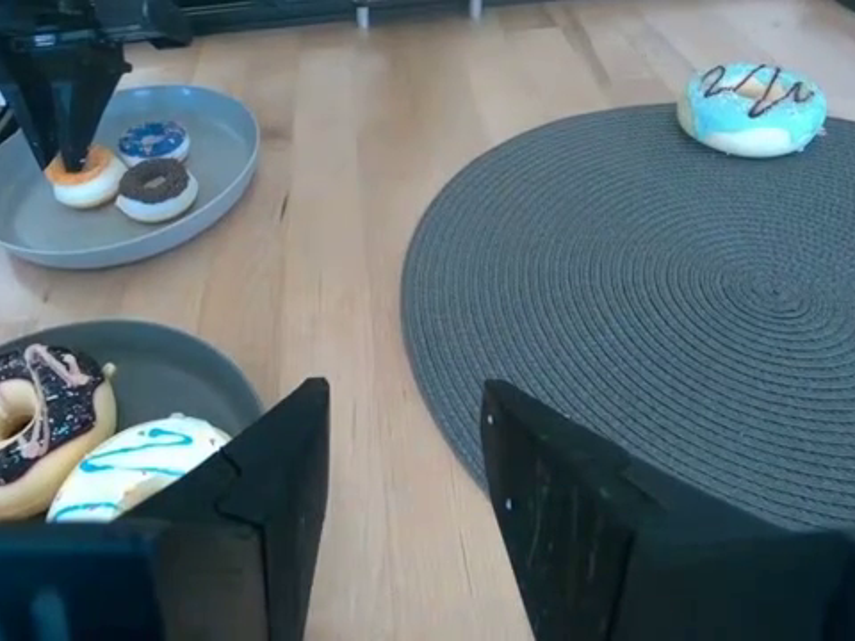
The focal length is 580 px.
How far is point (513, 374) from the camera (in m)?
0.272
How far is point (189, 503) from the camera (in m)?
0.063
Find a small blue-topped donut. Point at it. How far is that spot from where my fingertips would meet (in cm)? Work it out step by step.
Where the fingertips would meet: pixel (411, 419), depth ≈ 10.9 cm
Small blue-topped donut: pixel (150, 137), depth ≈ 40.2 cm
Forward = object depth − fingertip depth = 40.2 − 10.9 = 29.3 cm
Right of the fingertips ≈ -15.2 cm
Down from the fingertips ≈ -14.5 cm
Distance = √(forward² + right² + down²) = √(29.3² + (-15.2)² + (-14.5)²) = 36.1 cm
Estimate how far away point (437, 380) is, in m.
0.273
